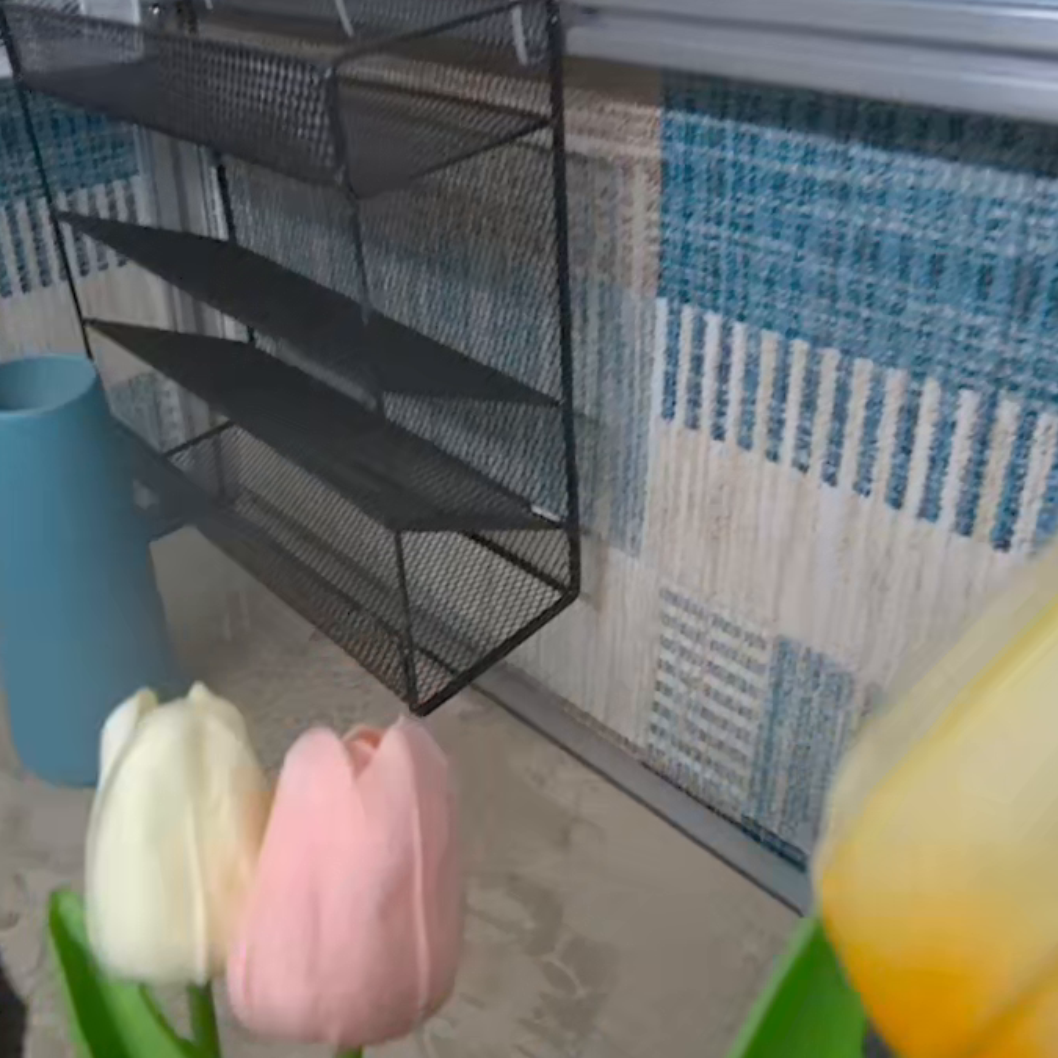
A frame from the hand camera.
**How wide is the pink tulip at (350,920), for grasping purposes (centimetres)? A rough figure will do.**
~3 cm

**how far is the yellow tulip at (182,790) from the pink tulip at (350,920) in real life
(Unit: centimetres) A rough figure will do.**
~3 cm

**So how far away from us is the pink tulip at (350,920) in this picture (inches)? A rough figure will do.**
~6 in

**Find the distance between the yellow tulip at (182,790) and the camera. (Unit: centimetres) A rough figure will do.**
~17 cm

